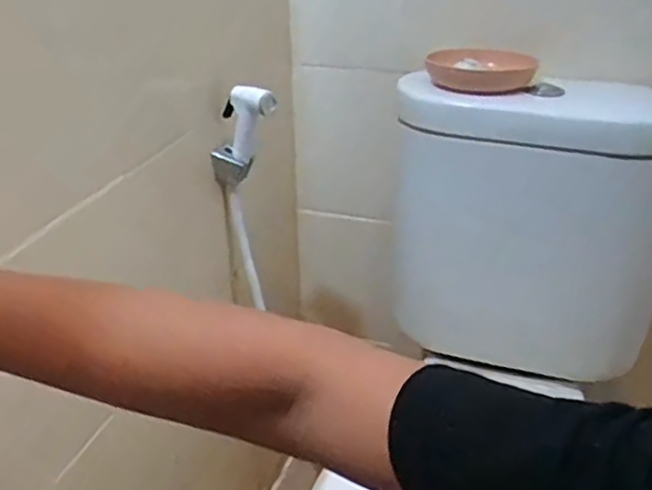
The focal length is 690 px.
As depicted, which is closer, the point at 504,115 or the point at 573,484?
the point at 573,484

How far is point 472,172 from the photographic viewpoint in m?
0.910

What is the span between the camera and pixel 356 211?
116.2 cm

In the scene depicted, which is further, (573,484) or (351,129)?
(351,129)

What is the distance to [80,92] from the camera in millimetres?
923

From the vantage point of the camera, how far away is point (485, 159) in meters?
0.879

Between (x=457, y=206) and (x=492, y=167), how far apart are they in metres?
0.111

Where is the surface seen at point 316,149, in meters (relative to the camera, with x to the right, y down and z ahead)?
(-0.016, -0.153, 1.107)

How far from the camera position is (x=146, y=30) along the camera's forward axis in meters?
0.893

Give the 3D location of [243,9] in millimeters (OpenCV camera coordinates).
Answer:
(-113, -321, 944)

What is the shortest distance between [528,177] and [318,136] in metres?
0.343

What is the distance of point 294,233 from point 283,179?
12.5 cm

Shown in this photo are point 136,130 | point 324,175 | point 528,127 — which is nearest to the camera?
point 528,127

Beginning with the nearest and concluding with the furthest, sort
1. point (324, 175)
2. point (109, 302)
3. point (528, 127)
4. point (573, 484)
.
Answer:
point (573, 484) < point (109, 302) < point (528, 127) < point (324, 175)

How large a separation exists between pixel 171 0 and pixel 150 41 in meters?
0.059

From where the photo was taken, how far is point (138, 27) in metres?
0.888

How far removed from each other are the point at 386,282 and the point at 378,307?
70 millimetres

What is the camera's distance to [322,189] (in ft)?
3.838

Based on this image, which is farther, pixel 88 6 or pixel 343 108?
pixel 343 108

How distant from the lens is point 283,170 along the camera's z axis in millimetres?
1193

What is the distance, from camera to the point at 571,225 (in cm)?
95.1

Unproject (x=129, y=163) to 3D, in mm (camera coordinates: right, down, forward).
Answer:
(-281, -117, 987)

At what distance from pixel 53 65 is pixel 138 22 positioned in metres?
0.126
